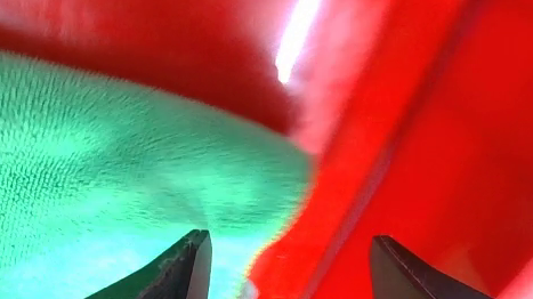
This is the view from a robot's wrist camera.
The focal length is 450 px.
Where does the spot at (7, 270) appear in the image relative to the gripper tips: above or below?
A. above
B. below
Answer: B
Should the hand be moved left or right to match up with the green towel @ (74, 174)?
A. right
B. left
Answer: B
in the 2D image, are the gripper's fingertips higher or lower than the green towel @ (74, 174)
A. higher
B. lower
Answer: B
